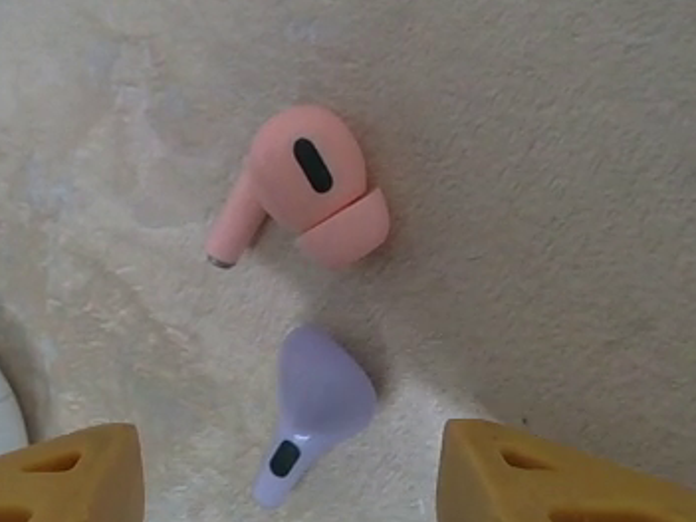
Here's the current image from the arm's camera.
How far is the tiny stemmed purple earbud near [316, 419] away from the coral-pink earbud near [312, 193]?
3.1 cm.
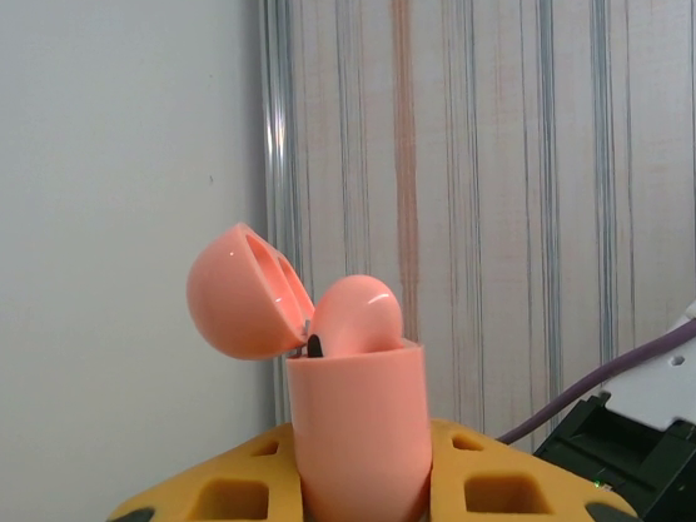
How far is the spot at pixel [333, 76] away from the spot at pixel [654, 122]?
51.8 cm.
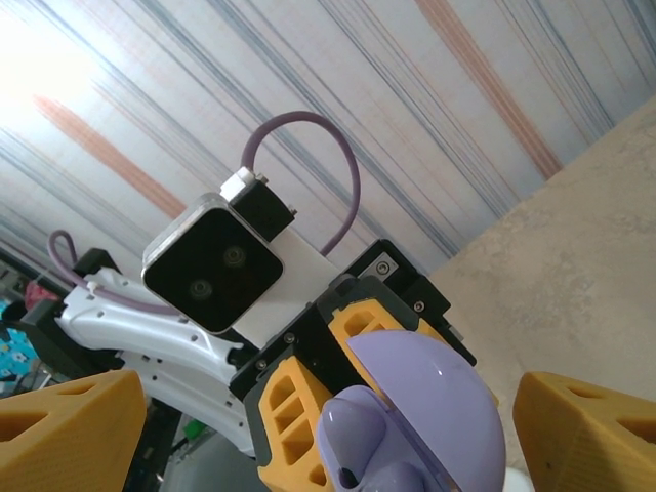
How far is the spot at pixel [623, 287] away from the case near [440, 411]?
48.1 cm.
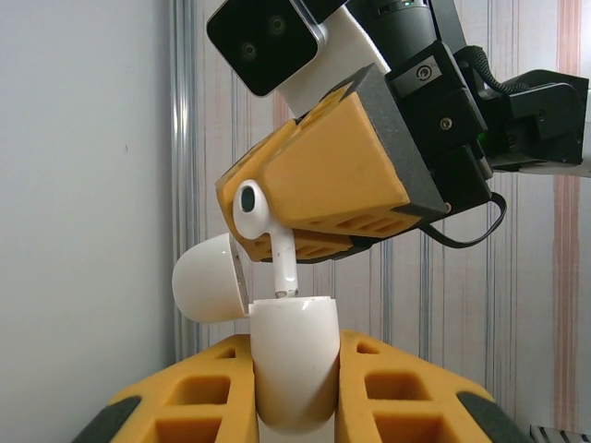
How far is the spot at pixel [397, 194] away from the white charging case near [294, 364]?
5.1 cm.
